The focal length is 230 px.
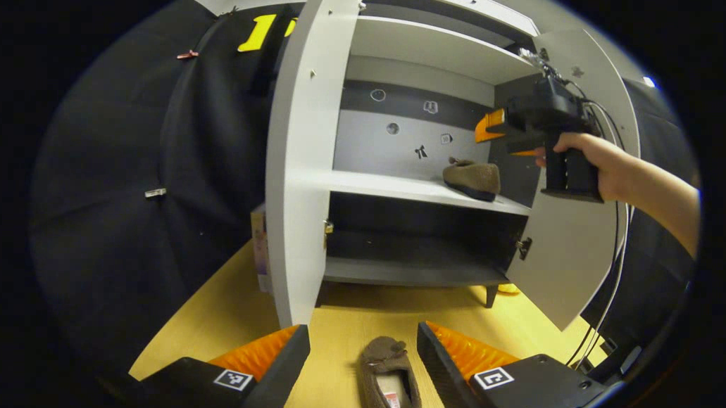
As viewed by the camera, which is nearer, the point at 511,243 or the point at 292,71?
the point at 292,71

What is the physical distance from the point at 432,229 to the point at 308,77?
25.89 inches

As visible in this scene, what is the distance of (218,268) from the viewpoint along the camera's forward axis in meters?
0.870

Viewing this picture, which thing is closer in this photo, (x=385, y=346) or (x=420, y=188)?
(x=385, y=346)

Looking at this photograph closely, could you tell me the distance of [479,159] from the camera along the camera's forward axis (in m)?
0.673

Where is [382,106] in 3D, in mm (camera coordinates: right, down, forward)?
(57, -336, 621)

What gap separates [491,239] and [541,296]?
265 mm

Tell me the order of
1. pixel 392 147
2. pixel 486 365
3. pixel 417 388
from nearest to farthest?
1. pixel 486 365
2. pixel 417 388
3. pixel 392 147

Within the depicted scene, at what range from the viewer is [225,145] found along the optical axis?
0.770 meters

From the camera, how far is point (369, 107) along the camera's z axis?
621 millimetres

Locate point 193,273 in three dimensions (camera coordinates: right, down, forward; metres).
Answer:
(-0.807, 0.352, 0.798)

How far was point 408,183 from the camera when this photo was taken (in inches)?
21.23

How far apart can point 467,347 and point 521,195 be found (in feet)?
1.791

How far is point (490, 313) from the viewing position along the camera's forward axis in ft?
1.527

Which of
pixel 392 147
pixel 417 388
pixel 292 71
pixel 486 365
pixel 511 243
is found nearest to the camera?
pixel 486 365

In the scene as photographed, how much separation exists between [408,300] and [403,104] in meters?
0.640

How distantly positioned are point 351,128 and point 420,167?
0.818 ft

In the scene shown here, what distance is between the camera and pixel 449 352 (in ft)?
0.287

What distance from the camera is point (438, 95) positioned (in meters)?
0.613

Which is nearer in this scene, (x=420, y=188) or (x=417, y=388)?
(x=417, y=388)

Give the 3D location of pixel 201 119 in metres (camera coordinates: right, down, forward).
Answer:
(-0.669, -0.418, 0.697)

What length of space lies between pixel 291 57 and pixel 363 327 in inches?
20.60

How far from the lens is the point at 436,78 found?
0.596 meters
